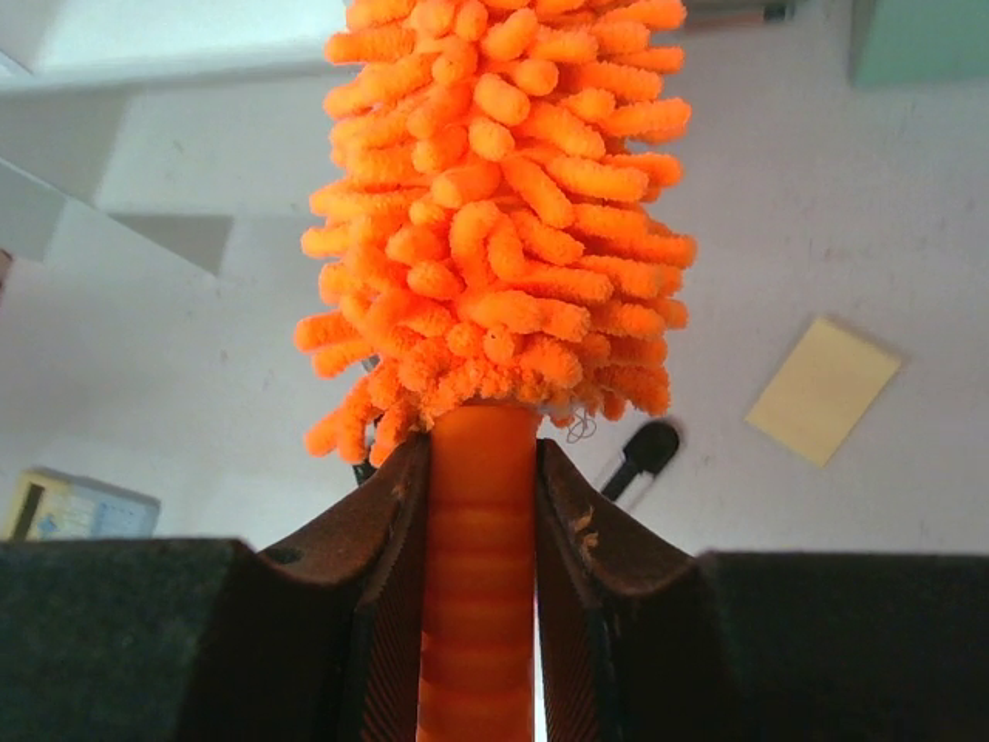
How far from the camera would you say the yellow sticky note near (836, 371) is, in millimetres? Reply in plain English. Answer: Depth: 356mm.
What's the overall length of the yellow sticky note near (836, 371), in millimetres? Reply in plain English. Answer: Estimated 76mm.
